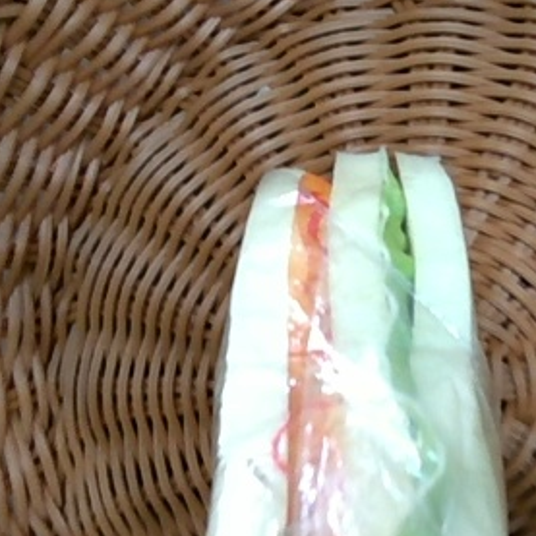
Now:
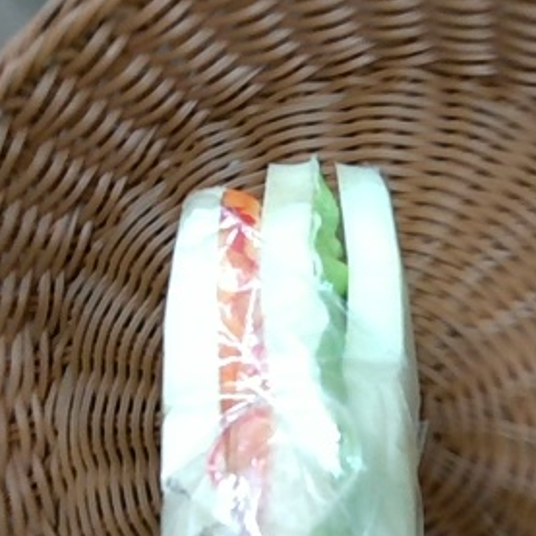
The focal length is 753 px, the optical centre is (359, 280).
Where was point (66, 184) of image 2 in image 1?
[69, 114]
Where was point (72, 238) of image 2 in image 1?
[77, 178]
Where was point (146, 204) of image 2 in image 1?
[161, 138]
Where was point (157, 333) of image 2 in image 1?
[175, 287]
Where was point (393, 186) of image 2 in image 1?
[451, 118]
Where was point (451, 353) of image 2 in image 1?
[521, 307]
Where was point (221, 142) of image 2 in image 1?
[248, 66]
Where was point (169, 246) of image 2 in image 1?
[190, 186]
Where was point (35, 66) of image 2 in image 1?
out of view
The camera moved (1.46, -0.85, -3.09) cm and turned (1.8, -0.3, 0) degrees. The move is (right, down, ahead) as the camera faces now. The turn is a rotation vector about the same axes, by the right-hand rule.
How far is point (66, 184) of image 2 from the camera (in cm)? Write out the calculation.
In image 1: (69, 114)
Lens distortion: small
With the camera's turn undone = (69, 114) rotated by (-1.8, 0.3, 0) degrees = (75, 139)
Parallax in y = 139 - 184 = -45 px
Pixels from centre = 139 - 280 = -141 px
Depth = (focal length * move down - pixels from centre * move ahead) / parallax = (753 * (-0.85) - (-141) * (-3.09)) / (-45) = (-640.05 - 435.69) / (-45) = -1075.74 / (-45) = 23.9 cm
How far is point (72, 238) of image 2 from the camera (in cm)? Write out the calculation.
In image 1: (77, 178)
Lens distortion: small
With the camera's turn undone = (77, 178) rotated by (-1.8, 0.3, 0) degrees = (83, 202)
Parallax in y = 202 - 238 = -36 px
Pixels from centre = 202 - 280 = -78 px
Depth = (focal length * move down - pixels from centre * move ahead) / parallax = (753 * (-0.85) - (-78) * (-3.09)) / (-36) = (-640.05 - 241.02) / (-36) = -881.07 / (-36) = 24.5 cm
